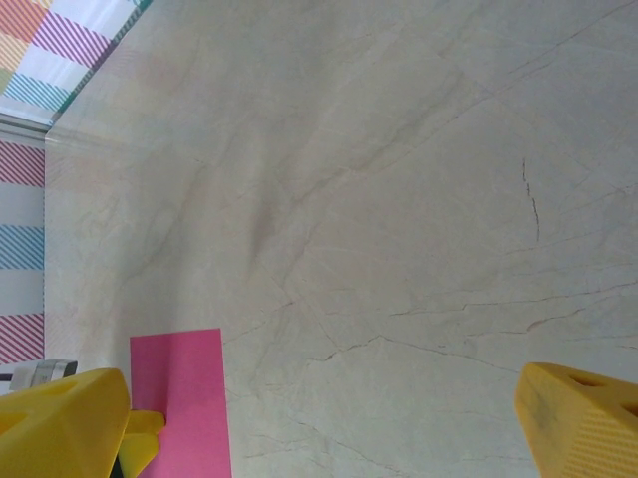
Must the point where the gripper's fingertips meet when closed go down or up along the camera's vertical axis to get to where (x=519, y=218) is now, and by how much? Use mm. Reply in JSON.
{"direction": "up", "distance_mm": 47}

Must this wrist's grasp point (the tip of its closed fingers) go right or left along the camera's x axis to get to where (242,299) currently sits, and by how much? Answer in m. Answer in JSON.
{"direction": "left", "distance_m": 0.066}

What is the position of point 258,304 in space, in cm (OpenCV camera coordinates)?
(-4.8, 5.5, 33.8)

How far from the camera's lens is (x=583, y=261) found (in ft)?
0.623

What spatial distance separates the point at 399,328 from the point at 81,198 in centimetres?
59.0

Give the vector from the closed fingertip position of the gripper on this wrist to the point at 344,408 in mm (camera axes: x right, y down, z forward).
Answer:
(20, 83, 182)

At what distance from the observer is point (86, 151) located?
63.3 cm

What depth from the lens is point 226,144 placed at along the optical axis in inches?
15.10

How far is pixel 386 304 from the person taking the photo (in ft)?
0.848

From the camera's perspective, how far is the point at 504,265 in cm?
21.3

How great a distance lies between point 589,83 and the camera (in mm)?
193

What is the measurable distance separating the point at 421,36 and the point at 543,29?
0.074 meters

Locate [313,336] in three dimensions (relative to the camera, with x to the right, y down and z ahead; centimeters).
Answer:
(-0.1, 7.2, 29.6)

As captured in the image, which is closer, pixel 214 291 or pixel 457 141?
pixel 457 141

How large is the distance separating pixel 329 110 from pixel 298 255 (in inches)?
4.55

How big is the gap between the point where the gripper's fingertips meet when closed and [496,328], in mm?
156

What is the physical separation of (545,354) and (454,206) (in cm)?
9.3

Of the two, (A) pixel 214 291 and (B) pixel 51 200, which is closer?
(A) pixel 214 291

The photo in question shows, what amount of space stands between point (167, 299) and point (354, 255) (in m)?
0.255

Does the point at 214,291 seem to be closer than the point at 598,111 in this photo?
No

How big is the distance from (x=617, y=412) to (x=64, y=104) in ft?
2.977

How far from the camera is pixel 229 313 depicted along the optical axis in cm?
36.3

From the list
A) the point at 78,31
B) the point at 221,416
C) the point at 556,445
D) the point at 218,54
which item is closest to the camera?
the point at 556,445

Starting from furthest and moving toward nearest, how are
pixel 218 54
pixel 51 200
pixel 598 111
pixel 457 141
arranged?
pixel 51 200
pixel 218 54
pixel 457 141
pixel 598 111

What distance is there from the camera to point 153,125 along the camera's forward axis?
0.488m

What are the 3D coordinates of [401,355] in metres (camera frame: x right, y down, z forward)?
(0.055, 0.073, 0.249)

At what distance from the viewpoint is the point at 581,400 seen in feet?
0.234
